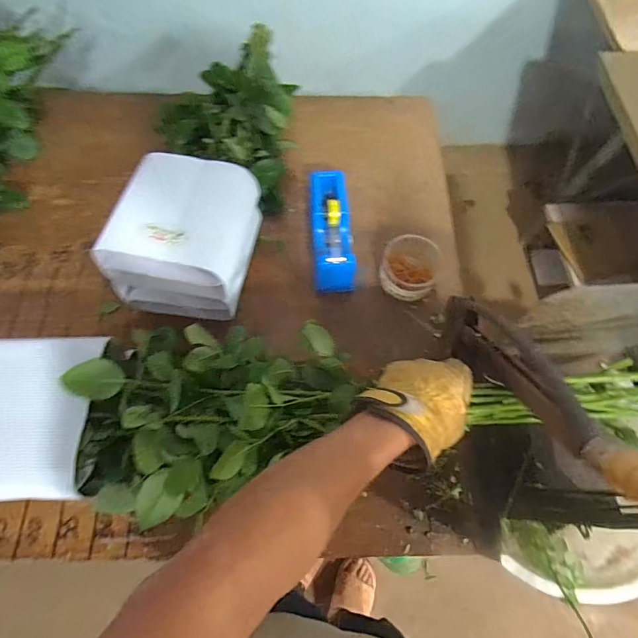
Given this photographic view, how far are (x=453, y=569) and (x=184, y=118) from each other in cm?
136.9

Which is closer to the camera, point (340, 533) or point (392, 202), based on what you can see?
point (340, 533)

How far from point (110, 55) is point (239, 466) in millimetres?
1284

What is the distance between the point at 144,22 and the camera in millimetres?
1154

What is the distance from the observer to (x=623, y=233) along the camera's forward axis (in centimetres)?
109.9

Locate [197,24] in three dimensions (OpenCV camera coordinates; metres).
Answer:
(-0.352, -0.854, 1.182)

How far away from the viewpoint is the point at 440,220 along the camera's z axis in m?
0.779

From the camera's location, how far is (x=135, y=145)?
0.830 meters

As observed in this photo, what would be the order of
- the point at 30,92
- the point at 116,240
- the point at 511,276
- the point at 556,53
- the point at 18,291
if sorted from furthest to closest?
the point at 511,276 → the point at 556,53 → the point at 30,92 → the point at 18,291 → the point at 116,240

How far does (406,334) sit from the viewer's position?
717 mm

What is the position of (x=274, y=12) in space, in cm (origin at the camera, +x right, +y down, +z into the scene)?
(-13.4, -92.1, 122.5)

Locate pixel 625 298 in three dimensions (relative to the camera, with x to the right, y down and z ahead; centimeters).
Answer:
(37.6, -2.5, 50.0)

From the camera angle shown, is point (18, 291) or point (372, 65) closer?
point (18, 291)

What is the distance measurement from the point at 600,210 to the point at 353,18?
0.974 meters

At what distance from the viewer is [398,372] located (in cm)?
46.5

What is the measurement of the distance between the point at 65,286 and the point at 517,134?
1562mm

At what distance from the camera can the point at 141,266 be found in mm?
560

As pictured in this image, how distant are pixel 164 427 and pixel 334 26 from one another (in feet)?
4.547

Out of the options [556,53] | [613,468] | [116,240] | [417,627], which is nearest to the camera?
[613,468]

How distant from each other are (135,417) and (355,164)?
25.16 inches

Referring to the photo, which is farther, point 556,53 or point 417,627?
point 556,53

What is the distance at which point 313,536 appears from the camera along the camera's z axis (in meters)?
0.298

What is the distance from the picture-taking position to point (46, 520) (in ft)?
1.838
